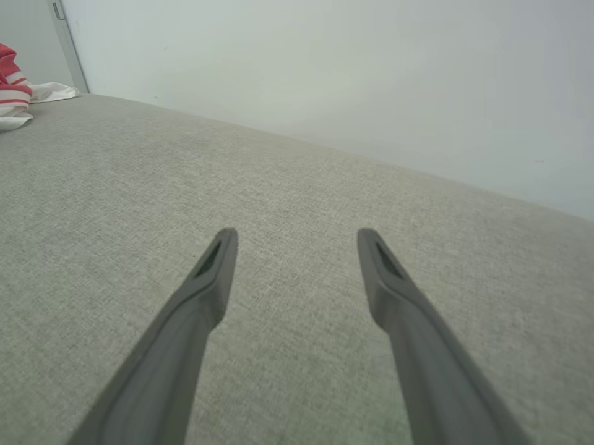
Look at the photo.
Prompt: Which is the closer of the two, the plain pale wall @ [361, 80] or the thin grey upright strip @ [65, 46]?
Response: The plain pale wall

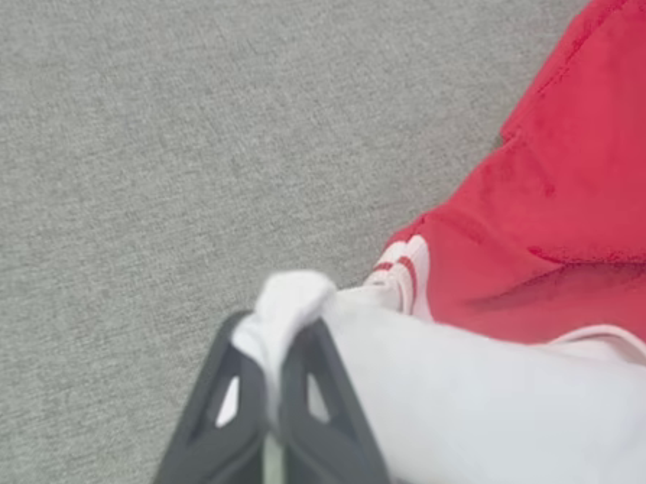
Prompt: Which is the closer of the two, the point at [109, 78] or the point at [114, 292]?
Response: The point at [114, 292]

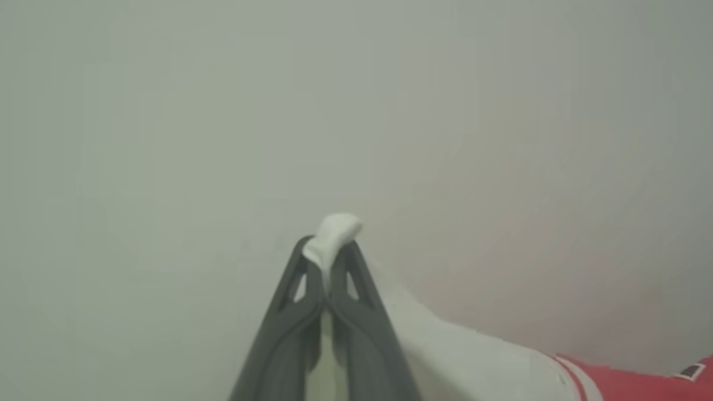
Prompt: Which is the closer of the two, the point at [82, 190] or the point at [568, 135]?
Response: The point at [82, 190]

